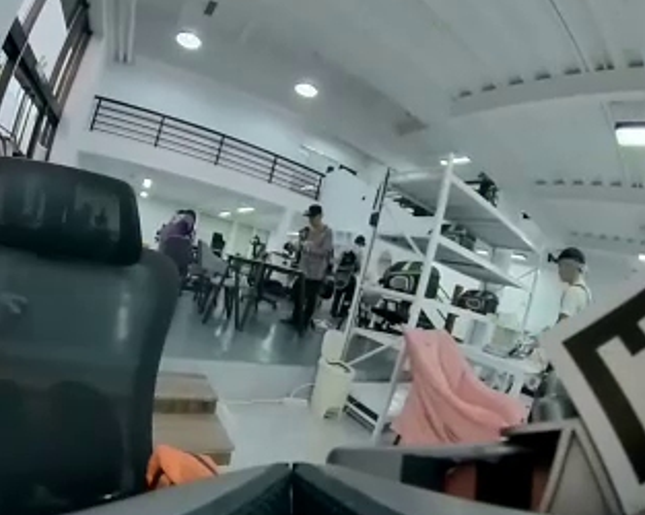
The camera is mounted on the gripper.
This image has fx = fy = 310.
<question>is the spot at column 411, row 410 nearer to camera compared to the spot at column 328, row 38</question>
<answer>Yes.</answer>
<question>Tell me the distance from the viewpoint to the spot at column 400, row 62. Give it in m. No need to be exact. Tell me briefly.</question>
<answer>2.4m or so.</answer>
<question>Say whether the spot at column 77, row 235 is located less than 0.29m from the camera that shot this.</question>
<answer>No.</answer>
